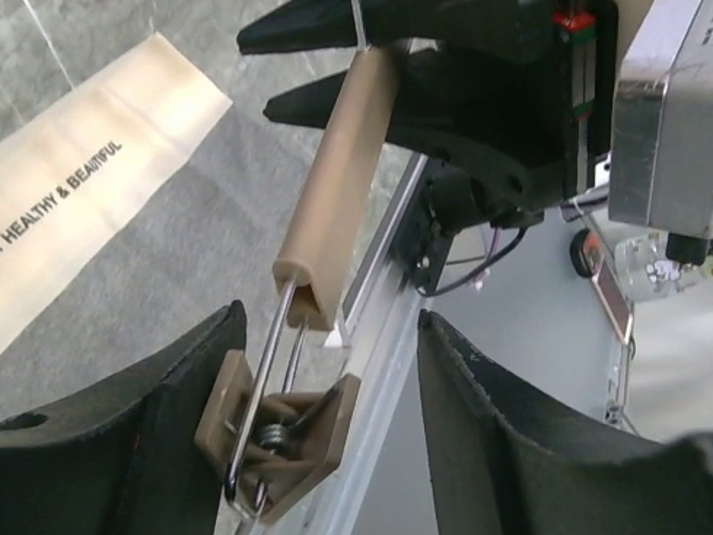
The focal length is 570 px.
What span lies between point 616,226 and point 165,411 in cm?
105.5

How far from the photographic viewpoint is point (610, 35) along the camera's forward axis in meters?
0.151

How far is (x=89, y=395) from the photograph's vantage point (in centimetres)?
8.8

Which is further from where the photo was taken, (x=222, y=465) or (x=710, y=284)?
(x=710, y=284)

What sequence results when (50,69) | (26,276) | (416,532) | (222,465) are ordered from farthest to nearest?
(416,532)
(50,69)
(26,276)
(222,465)

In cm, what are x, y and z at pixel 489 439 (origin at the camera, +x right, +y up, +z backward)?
(1.6, -2.1, -7.1)

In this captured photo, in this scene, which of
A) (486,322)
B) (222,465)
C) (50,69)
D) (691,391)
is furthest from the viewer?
(691,391)

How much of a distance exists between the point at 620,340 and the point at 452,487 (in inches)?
37.62

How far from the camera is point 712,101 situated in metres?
0.101

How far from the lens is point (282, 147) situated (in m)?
0.480

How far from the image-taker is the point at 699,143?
108 millimetres

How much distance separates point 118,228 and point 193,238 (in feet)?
0.178

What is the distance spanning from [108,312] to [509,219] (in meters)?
0.365

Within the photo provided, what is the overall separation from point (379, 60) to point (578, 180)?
7.5 centimetres

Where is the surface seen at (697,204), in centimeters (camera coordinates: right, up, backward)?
(7.1, 1.3, -11.8)

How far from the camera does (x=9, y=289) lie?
1.026 feet

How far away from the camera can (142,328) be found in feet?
1.185

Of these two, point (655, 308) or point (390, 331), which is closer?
point (390, 331)

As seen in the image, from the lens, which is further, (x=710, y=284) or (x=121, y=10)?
(x=710, y=284)

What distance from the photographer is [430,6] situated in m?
0.166

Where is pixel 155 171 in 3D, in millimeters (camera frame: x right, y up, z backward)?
(-138, 66, -390)

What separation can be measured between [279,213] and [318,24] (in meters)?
0.273

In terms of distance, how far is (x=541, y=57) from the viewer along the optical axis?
159 millimetres
